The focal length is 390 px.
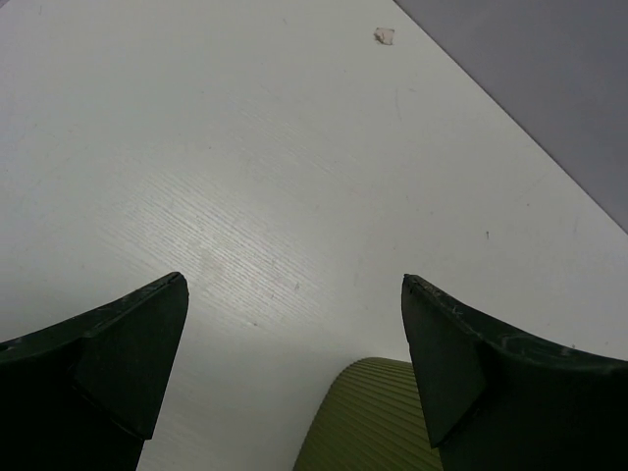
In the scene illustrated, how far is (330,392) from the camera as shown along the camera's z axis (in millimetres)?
350

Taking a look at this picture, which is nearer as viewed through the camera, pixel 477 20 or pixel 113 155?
pixel 113 155

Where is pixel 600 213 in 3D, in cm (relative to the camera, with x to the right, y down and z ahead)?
(43.9, -3.9, 56.9)

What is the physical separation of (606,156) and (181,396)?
1.888 ft

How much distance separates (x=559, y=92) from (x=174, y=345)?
0.519 m

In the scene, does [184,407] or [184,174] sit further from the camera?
[184,174]

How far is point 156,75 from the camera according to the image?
13.14 inches

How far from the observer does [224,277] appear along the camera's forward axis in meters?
0.336

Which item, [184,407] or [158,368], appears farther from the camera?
[184,407]

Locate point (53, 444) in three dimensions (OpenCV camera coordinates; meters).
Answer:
(-0.049, 0.040, 0.074)

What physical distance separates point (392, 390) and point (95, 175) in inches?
11.08

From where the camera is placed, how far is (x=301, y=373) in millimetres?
353

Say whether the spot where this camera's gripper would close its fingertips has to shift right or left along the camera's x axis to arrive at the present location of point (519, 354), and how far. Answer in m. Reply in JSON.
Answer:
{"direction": "right", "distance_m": 0.045}

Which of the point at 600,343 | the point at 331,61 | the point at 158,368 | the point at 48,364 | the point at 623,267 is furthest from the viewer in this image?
the point at 623,267

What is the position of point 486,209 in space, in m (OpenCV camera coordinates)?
(0.222, -0.037, 0.474)

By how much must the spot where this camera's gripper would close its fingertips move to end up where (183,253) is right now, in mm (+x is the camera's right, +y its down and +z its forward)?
(-98, -5, 176)

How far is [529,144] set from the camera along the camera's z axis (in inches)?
20.57

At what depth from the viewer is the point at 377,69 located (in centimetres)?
43.3

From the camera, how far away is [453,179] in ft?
1.506

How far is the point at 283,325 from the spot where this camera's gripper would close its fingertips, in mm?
212

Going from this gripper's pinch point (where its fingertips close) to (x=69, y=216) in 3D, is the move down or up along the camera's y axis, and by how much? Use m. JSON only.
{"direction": "up", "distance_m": 0.034}

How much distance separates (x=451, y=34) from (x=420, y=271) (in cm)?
28.7

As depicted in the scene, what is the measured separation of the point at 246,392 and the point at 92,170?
8.78 inches

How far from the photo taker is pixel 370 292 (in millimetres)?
393

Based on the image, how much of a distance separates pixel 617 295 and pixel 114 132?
2.253 feet

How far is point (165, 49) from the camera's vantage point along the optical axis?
0.340m

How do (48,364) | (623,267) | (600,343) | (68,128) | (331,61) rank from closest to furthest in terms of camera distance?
(48,364) → (68,128) → (331,61) → (600,343) → (623,267)
